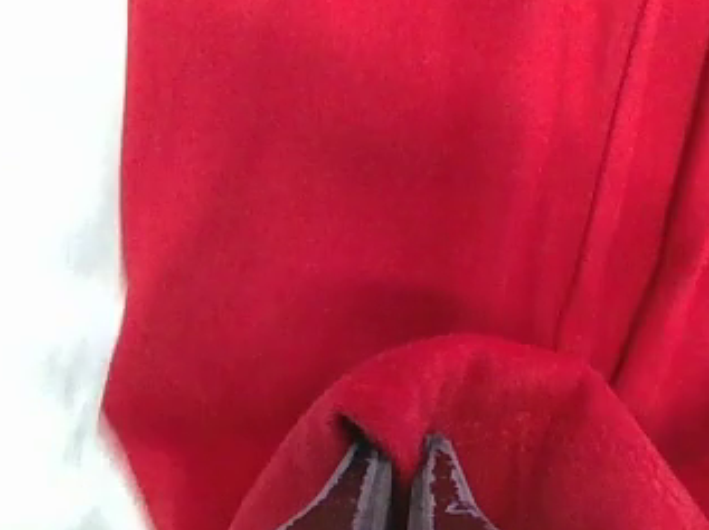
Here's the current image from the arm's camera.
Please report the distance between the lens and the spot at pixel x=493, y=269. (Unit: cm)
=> about 22.4cm
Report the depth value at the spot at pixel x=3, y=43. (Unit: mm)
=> about 185mm
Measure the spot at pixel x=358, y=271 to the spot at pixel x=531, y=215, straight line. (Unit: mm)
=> about 47mm
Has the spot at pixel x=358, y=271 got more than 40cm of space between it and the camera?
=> nope
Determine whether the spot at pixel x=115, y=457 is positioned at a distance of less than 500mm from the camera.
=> yep
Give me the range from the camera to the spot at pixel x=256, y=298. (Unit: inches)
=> about 8.3in
